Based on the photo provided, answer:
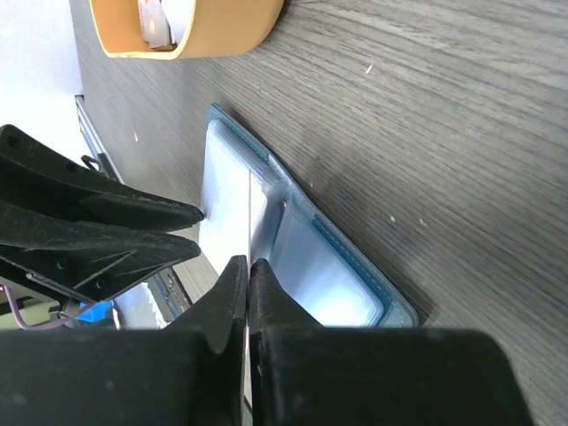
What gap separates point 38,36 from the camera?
2.028 ft

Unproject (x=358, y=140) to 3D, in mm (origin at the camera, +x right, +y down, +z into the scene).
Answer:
(27, -26, 141)

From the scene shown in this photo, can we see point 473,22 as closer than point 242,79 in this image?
Yes

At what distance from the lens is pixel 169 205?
0.746 ft

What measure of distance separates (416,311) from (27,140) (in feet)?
0.706

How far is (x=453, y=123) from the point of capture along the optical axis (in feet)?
0.363

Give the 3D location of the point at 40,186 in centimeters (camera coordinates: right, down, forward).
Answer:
(-13.8, -1.5, 20.7)

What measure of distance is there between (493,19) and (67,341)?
11.1 cm

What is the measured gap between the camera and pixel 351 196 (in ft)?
0.495

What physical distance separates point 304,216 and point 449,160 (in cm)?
7.1

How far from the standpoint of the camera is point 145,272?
23.3 centimetres

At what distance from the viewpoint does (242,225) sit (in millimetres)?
204

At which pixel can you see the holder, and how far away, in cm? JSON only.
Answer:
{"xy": [345, 257], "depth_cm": 15.7}

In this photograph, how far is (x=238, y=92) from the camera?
20.4cm

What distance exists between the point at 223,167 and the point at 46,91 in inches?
25.53

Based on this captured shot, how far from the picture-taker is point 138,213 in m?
0.226

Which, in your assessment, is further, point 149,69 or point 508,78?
point 149,69
